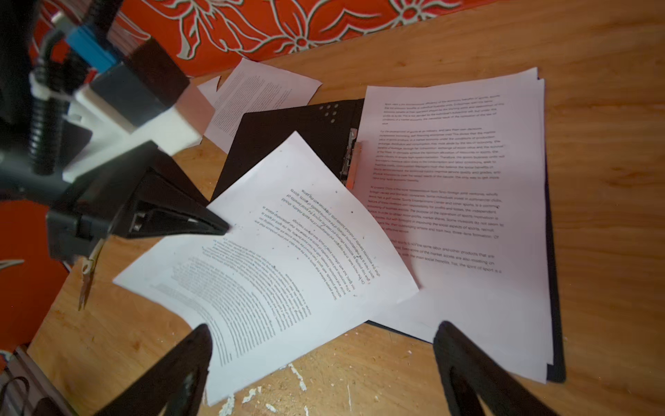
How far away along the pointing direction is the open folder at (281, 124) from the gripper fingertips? That'd be 0.397 meters.
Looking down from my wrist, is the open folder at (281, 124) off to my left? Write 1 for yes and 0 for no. 1
